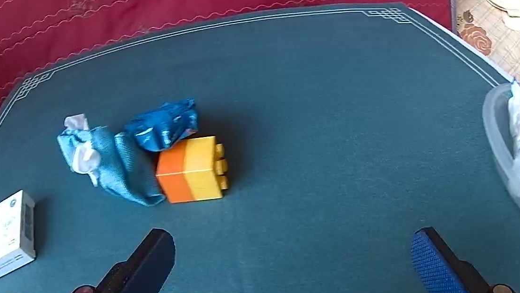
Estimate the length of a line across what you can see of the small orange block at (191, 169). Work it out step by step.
Actual size ~ 4.2 cm
Edge pixels: (188, 139), (195, 200)
Size in pixels = sqrt((195 - 188)**2 + (200 - 139)**2) = 61 px
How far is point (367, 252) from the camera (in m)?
0.168
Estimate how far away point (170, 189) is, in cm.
18.2
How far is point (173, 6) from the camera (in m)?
0.491
